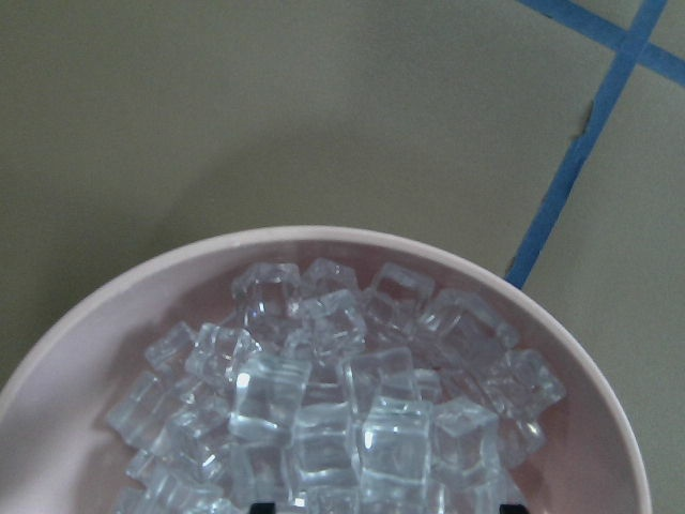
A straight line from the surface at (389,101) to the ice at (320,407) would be 0.136 m long.
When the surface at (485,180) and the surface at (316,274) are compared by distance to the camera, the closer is the surface at (316,274).
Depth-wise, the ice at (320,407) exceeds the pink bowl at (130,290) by 0.040 m.
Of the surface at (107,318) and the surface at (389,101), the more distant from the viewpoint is the surface at (389,101).
